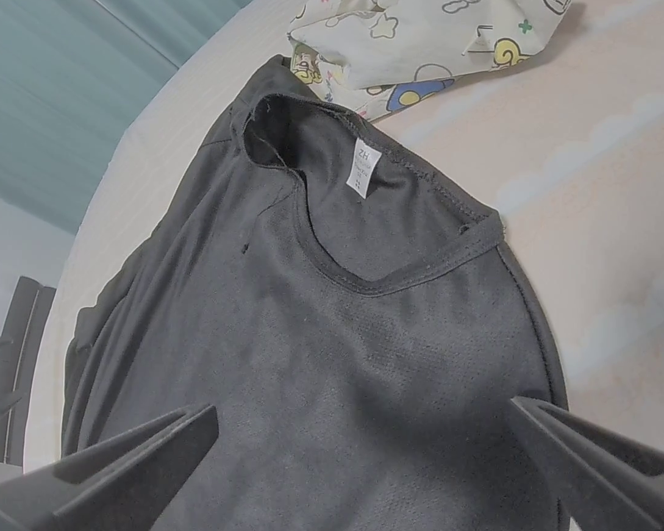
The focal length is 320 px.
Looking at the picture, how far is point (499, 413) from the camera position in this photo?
4.08 inches

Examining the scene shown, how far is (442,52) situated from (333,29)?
0.08 m

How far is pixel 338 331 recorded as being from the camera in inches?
6.34

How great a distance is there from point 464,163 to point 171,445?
0.570 ft

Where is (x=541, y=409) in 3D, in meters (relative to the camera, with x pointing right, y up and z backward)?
(0.060, -0.043, -0.076)

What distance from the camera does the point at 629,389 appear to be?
79mm

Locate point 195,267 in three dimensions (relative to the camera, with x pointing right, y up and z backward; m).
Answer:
(-0.123, -0.003, -0.274)

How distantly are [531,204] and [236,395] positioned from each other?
196mm

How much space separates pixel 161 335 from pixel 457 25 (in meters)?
0.33

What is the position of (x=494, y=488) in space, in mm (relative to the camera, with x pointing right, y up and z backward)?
(58, -82, -93)

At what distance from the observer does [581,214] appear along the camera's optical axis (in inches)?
4.35

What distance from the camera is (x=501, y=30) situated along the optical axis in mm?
138

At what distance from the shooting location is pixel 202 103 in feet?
1.72

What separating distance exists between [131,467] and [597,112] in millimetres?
224

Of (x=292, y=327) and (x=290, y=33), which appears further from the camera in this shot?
(x=290, y=33)

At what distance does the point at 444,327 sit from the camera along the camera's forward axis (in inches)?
5.12

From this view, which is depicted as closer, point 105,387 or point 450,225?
point 450,225

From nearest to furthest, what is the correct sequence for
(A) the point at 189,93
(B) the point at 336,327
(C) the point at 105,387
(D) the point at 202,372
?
1. (B) the point at 336,327
2. (D) the point at 202,372
3. (C) the point at 105,387
4. (A) the point at 189,93

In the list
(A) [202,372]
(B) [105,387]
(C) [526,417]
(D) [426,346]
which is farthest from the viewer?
(B) [105,387]

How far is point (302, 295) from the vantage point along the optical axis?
0.608ft

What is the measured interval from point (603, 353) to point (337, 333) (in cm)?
11.9

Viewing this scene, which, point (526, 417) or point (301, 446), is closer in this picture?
point (526, 417)

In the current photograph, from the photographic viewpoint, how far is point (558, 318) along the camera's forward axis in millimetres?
104
